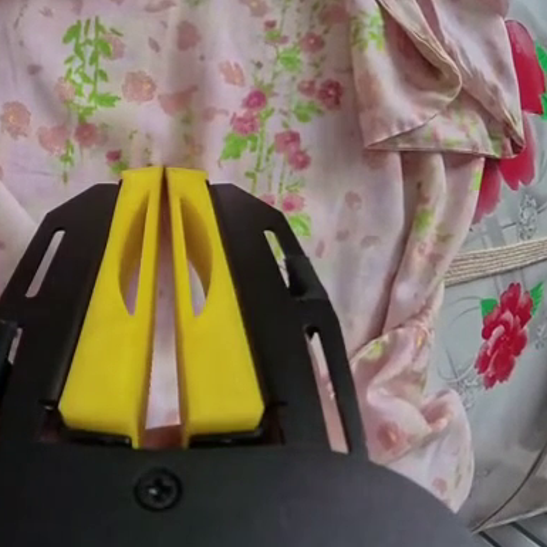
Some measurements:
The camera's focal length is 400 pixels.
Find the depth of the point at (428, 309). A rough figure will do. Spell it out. two hundred twenty-four millimetres
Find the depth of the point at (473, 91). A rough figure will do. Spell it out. two hundred nine millimetres
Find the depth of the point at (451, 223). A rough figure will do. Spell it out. two hundred twenty-six millimetres
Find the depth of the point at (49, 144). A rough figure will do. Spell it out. one hundred forty millimetres
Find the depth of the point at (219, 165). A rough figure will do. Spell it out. one hundred seventy-two millimetres
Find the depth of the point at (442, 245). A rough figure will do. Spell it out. two hundred twenty-five millimetres
